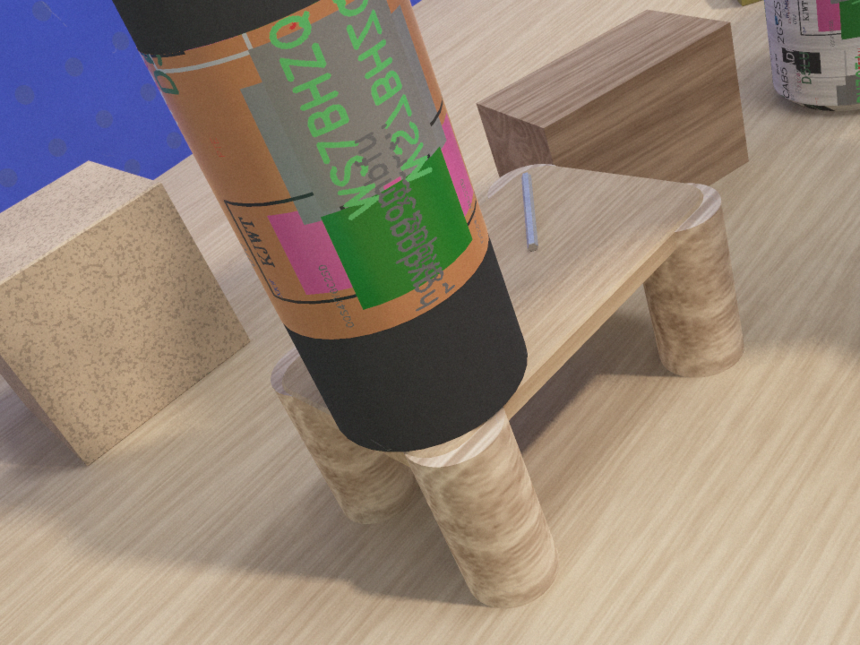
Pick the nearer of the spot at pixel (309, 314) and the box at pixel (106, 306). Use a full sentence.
The spot at pixel (309, 314) and the box at pixel (106, 306) differ in depth, and the closer of them is the spot at pixel (309, 314).
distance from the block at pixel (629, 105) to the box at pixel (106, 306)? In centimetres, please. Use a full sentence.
The Euclidean distance from the block at pixel (629, 105) to the box at pixel (106, 306) measures 23.8cm.
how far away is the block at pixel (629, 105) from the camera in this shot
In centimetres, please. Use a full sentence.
The camera sees the block at pixel (629, 105) at a depth of 36.8cm.
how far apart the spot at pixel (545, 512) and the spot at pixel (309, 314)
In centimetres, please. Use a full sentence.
A straight line from the spot at pixel (545, 512) to the spot at pixel (309, 314) would be 11.8cm long.
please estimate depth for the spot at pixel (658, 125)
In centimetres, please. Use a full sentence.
Relative to the camera, the spot at pixel (658, 125) sits at a depth of 38.0cm.
